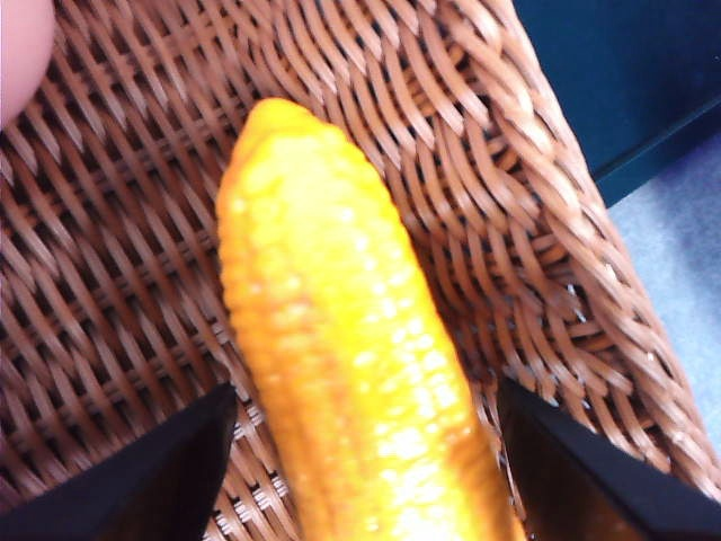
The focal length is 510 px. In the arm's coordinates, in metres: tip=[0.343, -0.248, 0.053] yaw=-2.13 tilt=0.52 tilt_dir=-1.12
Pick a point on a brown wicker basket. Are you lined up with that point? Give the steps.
Brown wicker basket: pixel (507, 203)
Where the gripper would land: (373, 394)
Offset right in the picture ≈ 0.023 m
Offset up in the picture ≈ 0.043 m
Picture right, in the arm's axes = (cos(yaw), sin(yaw)) = (cos(-2.13), sin(-2.13)) = (-0.531, -0.848)
Picture up, in the arm's axes = (-sin(yaw), cos(yaw)) = (0.848, -0.531)
Move = offset right × picture right + offset up × picture up = 0.023 × (-0.531, -0.848) + 0.043 × (0.848, -0.531) = (0.024, -0.042) m
Target = tip + move = (0.343, -0.248) + (0.024, -0.042) = (0.367, -0.290) m
Distance to move = √(0.024² + (-0.042)²) = 0.048 m
Lined up (within 0.02 m)? 0.048 ≥ 0.02, so no
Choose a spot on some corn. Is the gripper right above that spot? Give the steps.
Corn: pixel (350, 361)
Where the gripper would land: (373, 394)
Offset right in the picture ≈ -0.011 m
Offset up in the picture ≈ 0.011 m
Picture right, in the arm's axes = (cos(yaw), sin(yaw)) = (cos(-2.13), sin(-2.13)) = (-0.531, -0.848)
Picture up, in the arm's axes = (-sin(yaw), cos(yaw)) = (0.848, -0.531)
Move = offset right × picture right + offset up × picture up = -0.011 × (-0.531, -0.848) + 0.011 × (0.848, -0.531) = (0.015, 0.003) m
Target = tip + move = (0.343, -0.248) + (0.015, 0.003) = (0.358, -0.245) m
Distance to move = √(0.015² + 0.003²) = 0.015 m
Lined up (within 0.02 m)? 0.015 < 0.02, so yes
